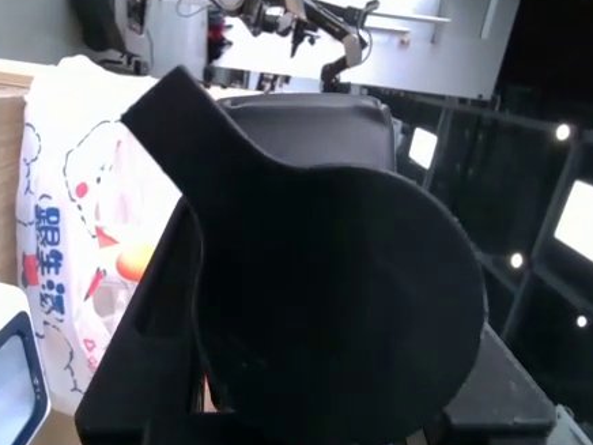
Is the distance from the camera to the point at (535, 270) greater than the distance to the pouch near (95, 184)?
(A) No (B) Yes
B

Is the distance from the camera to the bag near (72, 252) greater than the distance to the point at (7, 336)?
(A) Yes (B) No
A

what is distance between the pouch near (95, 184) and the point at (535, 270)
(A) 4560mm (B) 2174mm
A

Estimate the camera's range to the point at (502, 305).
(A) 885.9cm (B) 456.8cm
B

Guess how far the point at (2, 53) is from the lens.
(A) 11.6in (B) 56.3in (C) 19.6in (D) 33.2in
B

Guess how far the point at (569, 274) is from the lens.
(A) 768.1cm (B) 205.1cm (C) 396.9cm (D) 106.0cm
C

